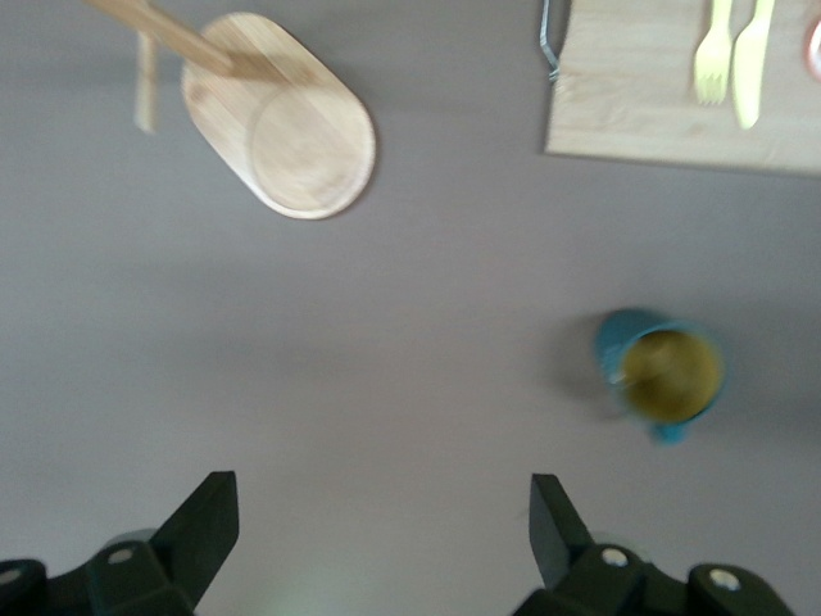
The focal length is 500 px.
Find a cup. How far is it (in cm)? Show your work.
Pixel: (662, 368)
Edge pixels: (608, 315), (707, 409)
Size in the image = √((707 − 608)² + (409 − 315)²) = 137 px
Actual size ≈ 11.7 cm
Distance from the camera = focal length × actual size / size in the image = 500 × 11.7 / 137 = 42.7 cm
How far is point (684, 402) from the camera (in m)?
0.407
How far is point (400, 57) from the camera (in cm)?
46.3
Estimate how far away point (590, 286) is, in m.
0.471
